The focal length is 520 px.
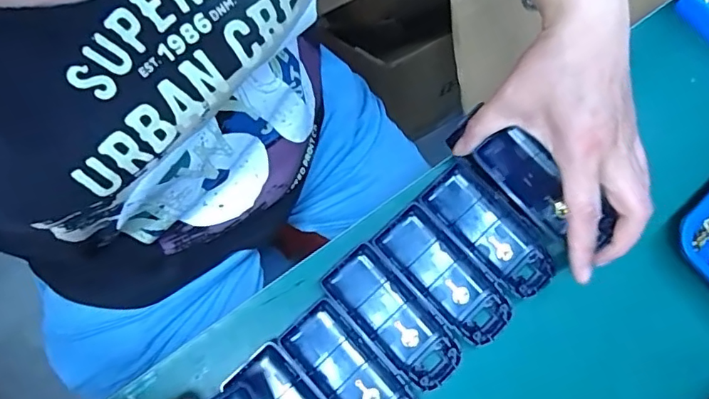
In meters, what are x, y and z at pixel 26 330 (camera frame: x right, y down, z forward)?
(-0.657, 0.264, 1.040)

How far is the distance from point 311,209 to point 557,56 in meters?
0.33

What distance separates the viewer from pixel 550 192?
367 millimetres

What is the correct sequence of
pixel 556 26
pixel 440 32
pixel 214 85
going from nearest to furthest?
pixel 214 85 < pixel 556 26 < pixel 440 32

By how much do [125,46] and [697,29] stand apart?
0.44m

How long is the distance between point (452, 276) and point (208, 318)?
26.0 cm

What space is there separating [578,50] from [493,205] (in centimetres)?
12.1

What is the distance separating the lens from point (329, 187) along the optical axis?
56.4cm

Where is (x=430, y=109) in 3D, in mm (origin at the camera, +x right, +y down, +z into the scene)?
(148, -176, 1014)

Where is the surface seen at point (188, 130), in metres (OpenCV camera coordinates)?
(-0.093, -0.039, 0.291)

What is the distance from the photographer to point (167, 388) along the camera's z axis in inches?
13.80

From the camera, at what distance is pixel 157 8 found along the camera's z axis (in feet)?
0.83

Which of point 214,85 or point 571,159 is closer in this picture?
point 214,85

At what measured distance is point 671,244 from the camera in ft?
1.27

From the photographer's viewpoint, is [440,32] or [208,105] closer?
[208,105]

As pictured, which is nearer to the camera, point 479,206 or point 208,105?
point 208,105

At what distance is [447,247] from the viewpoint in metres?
0.37

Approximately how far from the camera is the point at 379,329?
14.36 inches

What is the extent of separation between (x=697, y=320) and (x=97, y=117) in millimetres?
405

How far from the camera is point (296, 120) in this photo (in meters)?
0.44

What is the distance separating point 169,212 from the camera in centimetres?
38.1

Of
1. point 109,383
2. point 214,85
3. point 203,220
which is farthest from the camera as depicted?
point 109,383

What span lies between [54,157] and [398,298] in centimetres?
23.1
